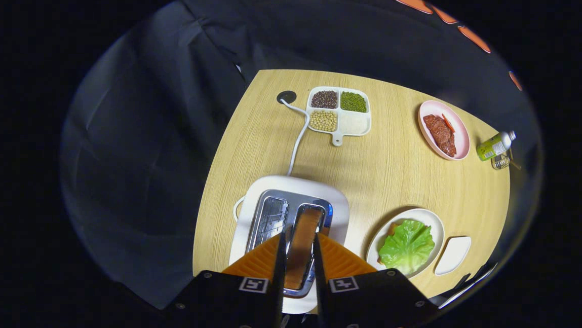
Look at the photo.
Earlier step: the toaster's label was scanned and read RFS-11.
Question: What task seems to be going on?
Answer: The gripper is handling bread at a toaster, apparently to prepare food.

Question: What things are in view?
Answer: Toaster, bread, lettuce, plates, divided tray, bottle, table, gripper

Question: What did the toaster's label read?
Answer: RFS-11

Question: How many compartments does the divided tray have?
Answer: Four

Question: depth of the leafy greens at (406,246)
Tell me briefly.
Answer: The leafy greens at (406,246) sits about 0.239 m away.

